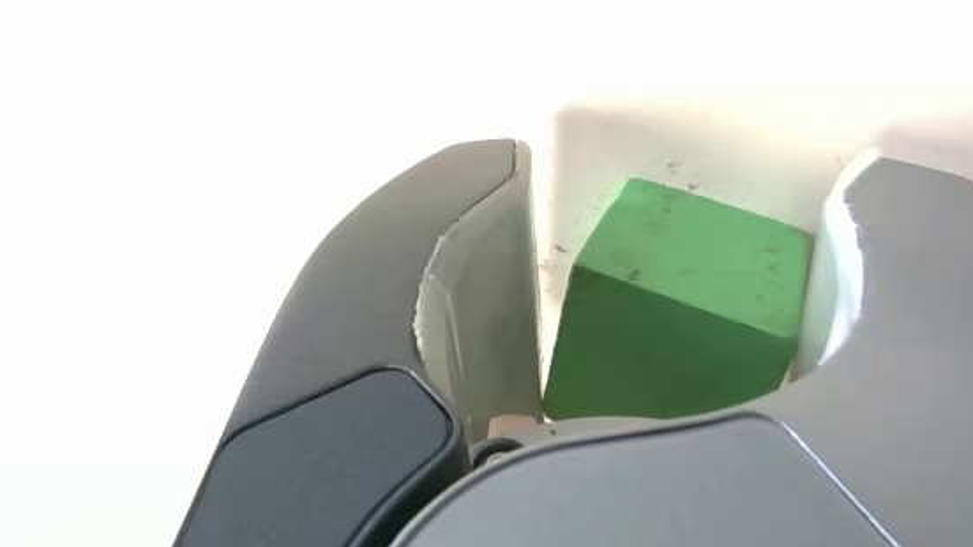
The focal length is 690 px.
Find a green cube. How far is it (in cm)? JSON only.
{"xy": [684, 299], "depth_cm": 11.5}
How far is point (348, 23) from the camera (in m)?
0.167
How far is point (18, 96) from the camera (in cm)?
22.8
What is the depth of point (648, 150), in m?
0.151
